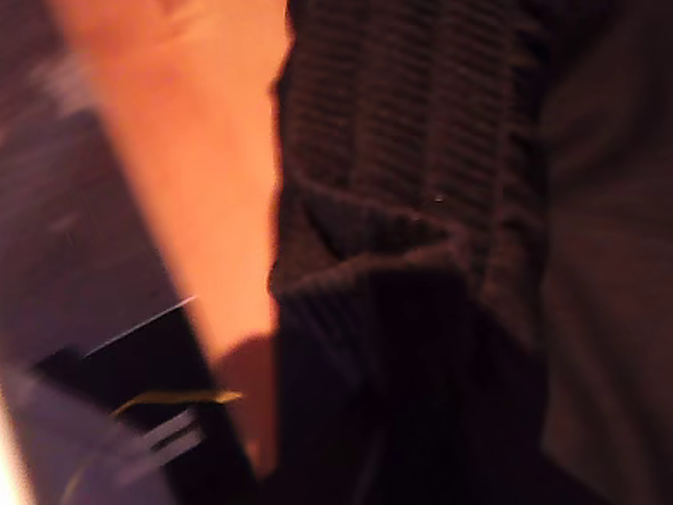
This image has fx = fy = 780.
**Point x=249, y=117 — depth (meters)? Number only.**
0.321

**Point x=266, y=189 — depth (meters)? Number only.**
0.309

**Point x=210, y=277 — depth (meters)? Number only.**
0.302

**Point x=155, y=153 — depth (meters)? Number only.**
0.324

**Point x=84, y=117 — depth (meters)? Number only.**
0.335

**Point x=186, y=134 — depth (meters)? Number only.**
0.324

